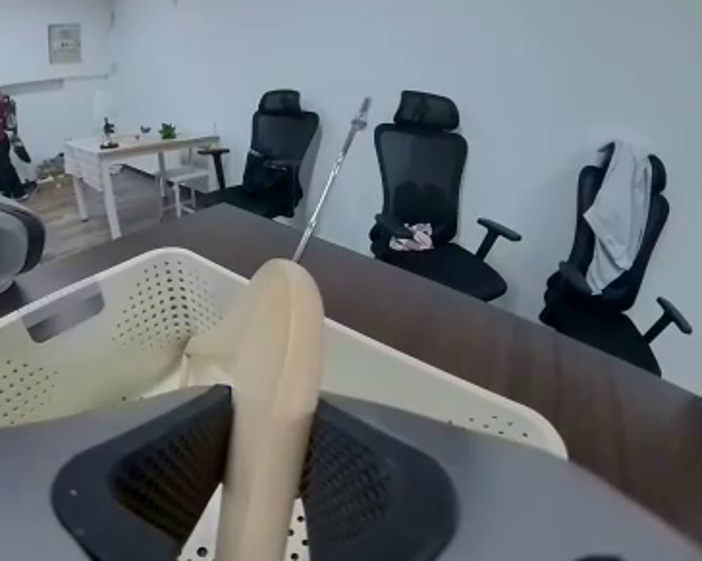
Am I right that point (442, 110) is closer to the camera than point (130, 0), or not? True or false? True.
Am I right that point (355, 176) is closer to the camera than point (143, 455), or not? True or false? False.
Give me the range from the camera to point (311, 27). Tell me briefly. About 1.49 m from the camera.
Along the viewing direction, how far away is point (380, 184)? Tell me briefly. Approximately 1.80 m.
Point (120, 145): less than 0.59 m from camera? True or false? False.
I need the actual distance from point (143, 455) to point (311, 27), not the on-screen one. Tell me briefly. Close to 2.21 m.
